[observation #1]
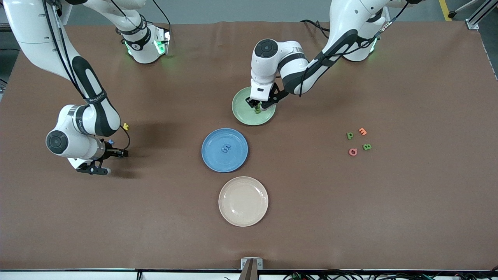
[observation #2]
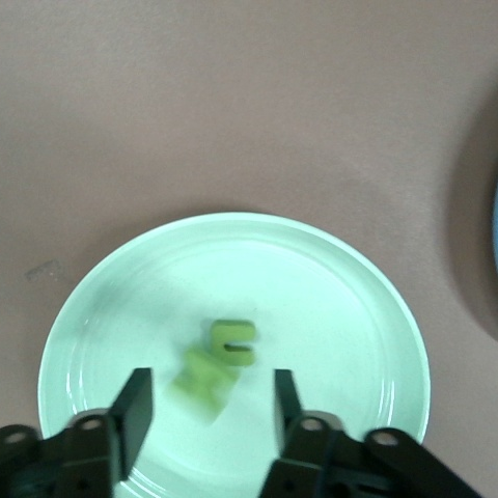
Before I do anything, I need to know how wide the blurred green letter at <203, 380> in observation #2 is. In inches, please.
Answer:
1.1 in wide.
